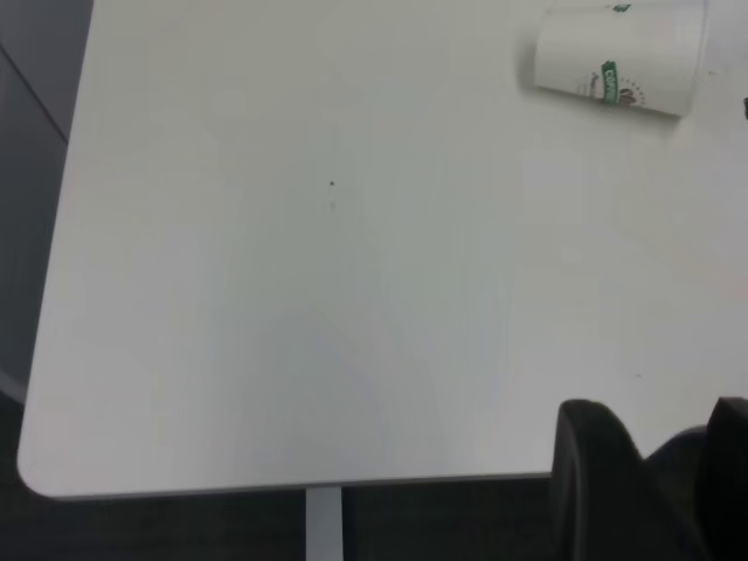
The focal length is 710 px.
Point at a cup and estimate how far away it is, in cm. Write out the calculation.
Location: (618, 57)
Edge pixels: (536, 51), (701, 58)
Size in pixels = sqrt((701 - 536)**2 + (58 - 51)**2) = 165 px
Physical size ~ 11.8 cm
Depth = focal length * physical size / size in pixels = 710 * 11.8 / 165 = 50.8 cm
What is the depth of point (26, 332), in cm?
95.9
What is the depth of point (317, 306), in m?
0.520
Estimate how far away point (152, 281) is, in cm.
53.6
